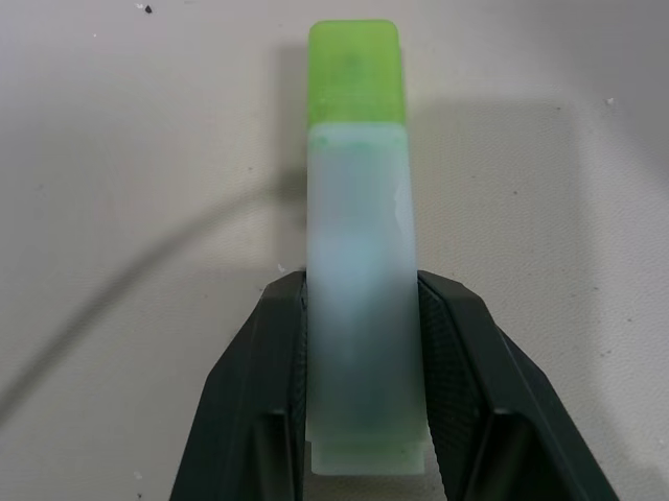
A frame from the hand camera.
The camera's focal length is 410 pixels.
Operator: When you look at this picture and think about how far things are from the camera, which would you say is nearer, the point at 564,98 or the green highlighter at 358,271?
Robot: Going with the green highlighter at 358,271.
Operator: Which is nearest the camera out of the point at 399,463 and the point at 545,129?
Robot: The point at 399,463 sits closer.
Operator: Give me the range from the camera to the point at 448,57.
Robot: Close to 11.6 cm.
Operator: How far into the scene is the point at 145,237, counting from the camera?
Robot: That's 11.1 cm.
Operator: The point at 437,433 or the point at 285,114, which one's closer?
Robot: the point at 437,433
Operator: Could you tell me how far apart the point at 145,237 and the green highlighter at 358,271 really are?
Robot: 6.0 cm or so.
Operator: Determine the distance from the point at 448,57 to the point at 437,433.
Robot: 9.8 cm
